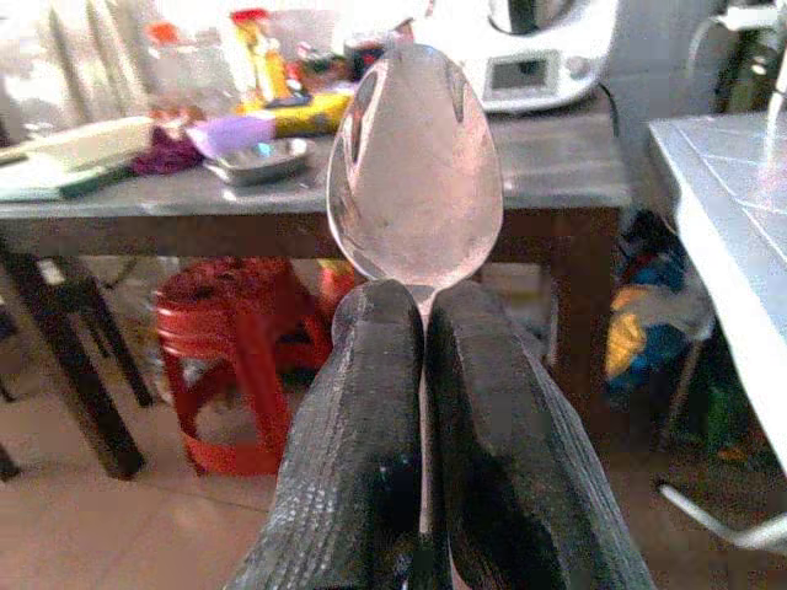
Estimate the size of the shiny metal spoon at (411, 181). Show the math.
Physical size ≈ 4.9 cm
Edge pixels: (346, 257), (480, 104)
Apparent size = sqrt((480 - 346)^2 + (257 - 104)^2) = 203 px
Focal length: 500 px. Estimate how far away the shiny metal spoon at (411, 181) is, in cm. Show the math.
Depth = focal length * physical size / apparent size = 500 * 4.9 / 203 = 12.1 cm
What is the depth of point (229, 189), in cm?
67.1
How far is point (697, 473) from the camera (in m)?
0.967
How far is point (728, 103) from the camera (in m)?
0.867
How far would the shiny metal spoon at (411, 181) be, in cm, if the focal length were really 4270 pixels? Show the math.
Depth = focal length * physical size / apparent size = 4270 * 4.9 / 203 = 103.1 cm
